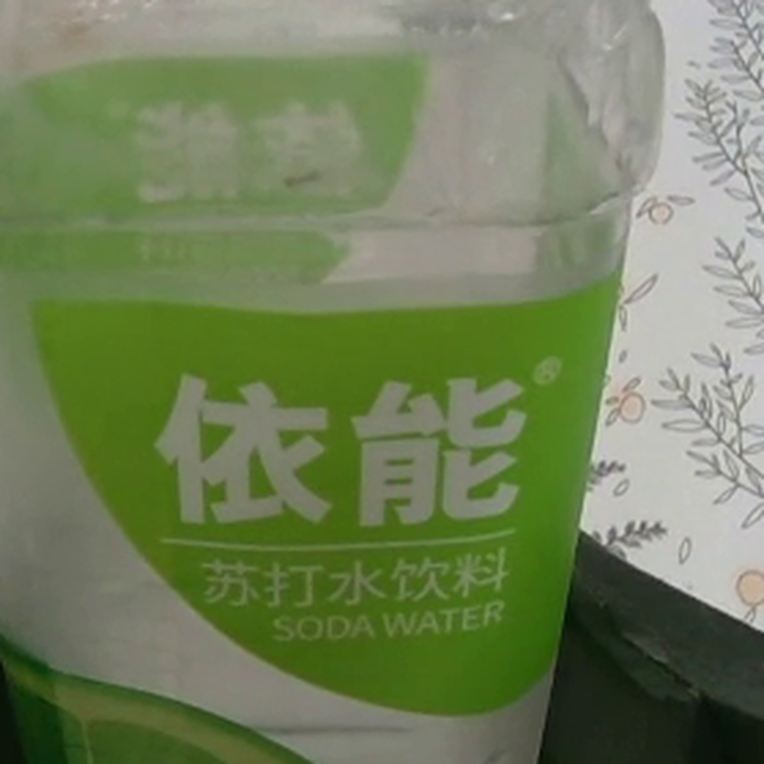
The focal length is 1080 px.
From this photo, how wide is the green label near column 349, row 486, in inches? 1.4 in
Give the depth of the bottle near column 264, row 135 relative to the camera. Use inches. 2.7 in
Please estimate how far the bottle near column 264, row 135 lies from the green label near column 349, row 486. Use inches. 1.0 in
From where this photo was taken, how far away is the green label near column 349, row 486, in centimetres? 7.7 cm
